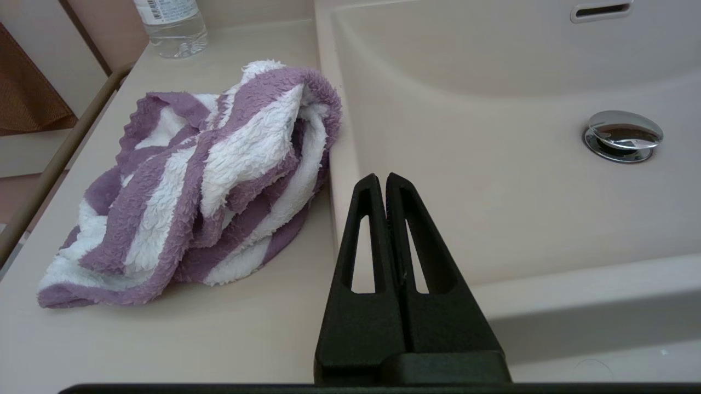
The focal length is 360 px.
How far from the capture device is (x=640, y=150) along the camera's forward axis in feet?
1.106

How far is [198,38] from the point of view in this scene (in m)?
0.431

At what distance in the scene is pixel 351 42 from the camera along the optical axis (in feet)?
1.230

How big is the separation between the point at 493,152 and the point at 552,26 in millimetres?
165

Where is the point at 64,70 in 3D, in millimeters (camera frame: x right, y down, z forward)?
(-384, -176, 472)

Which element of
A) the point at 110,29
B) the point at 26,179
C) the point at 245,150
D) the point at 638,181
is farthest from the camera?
the point at 26,179

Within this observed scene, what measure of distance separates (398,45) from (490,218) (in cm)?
21.7

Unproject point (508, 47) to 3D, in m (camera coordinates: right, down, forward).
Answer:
(0.175, -0.172, 0.391)

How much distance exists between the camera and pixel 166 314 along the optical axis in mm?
205

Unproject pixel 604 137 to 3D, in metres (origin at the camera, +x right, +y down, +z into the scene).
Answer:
(0.249, -0.063, 0.345)

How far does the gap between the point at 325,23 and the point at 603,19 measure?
30.7 centimetres

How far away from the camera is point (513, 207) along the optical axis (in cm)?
30.0

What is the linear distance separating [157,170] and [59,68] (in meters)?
0.441

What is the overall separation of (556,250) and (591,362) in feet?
0.347

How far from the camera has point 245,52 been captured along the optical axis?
1.405 ft

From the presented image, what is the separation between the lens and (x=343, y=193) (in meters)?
0.172

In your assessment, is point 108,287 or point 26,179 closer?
point 108,287

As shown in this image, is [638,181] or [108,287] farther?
[638,181]

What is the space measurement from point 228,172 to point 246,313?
9.0 centimetres

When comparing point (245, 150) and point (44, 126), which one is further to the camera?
point (44, 126)

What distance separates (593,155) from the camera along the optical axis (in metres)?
0.344

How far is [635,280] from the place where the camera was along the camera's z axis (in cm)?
13.6

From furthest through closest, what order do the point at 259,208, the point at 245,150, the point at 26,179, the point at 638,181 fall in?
the point at 26,179 > the point at 638,181 > the point at 259,208 > the point at 245,150
